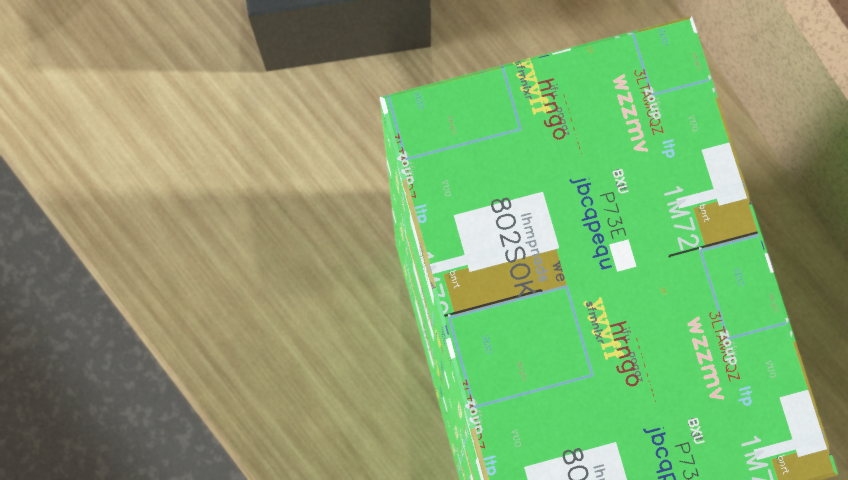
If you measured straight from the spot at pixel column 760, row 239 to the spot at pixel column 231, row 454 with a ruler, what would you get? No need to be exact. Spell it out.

twenty-one centimetres

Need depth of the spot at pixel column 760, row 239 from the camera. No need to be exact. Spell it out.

thirty-three centimetres

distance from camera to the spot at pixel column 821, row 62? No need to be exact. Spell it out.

forty-three centimetres

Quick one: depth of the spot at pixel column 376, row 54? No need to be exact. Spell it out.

fifty-one centimetres

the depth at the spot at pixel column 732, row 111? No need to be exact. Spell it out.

fifty centimetres

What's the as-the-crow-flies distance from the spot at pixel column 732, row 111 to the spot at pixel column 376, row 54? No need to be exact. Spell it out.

eleven centimetres

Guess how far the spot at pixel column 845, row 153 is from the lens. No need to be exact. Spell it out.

forty-five centimetres

